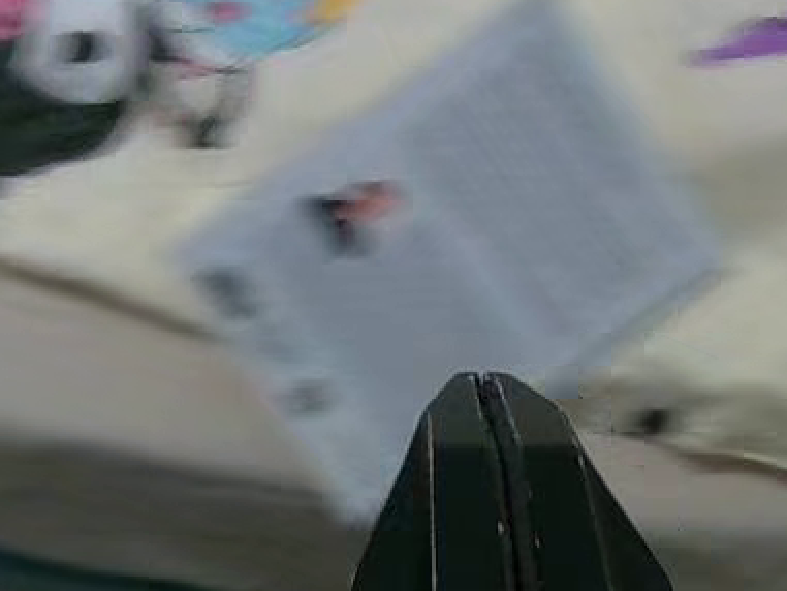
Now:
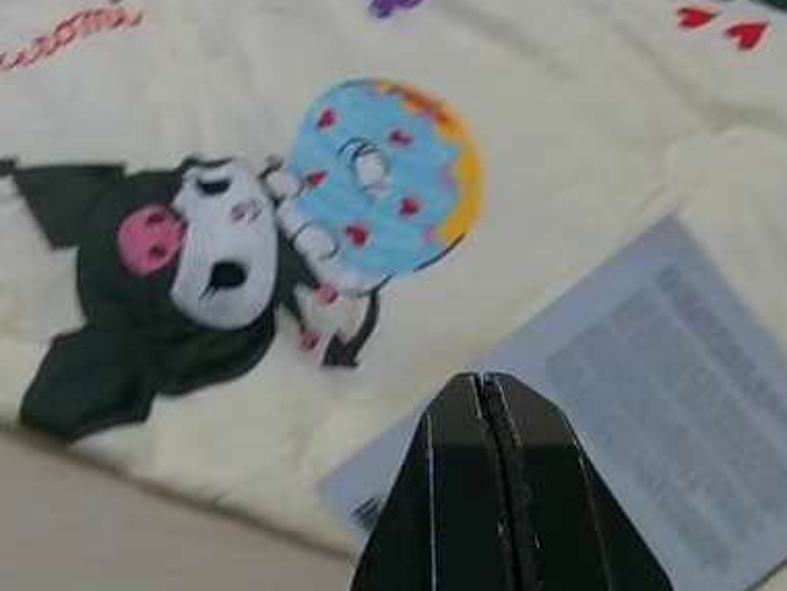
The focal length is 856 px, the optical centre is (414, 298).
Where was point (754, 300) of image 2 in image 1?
[623, 85]
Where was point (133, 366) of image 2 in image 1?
out of view
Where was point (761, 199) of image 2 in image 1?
out of view
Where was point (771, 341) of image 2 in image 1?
[633, 120]
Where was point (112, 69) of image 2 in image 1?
out of view
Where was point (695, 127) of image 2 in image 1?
out of view
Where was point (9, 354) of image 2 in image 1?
out of view
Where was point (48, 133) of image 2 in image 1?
out of view
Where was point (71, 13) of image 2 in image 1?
out of view
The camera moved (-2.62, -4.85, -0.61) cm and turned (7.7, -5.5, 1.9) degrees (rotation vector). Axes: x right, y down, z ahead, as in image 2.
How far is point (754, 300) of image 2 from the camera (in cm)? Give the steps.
Same point in image 1: (623, 85)
Lens distortion: small
With the camera's turn undone = (623, 85) rotated by (-7.7, 5.5, -1.9) degrees = (701, 192)
Disparity in y = 192 - 300 = -108 px
Pixels from centre = 192 - 298 = -106 px
Depth = (focal length × move down - pixels from centre × move ahead) / disparity = (856 × (-4.85) - (-106) × (-0.61)) / (-108) = (-4151.6 - 64.66) / (-108) = -4216.26 / (-108) = 39.0 cm
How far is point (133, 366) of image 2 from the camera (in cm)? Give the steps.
Same point in image 1: out of view, so can't triangulate
Estimated depth ≈ 44.5 cm
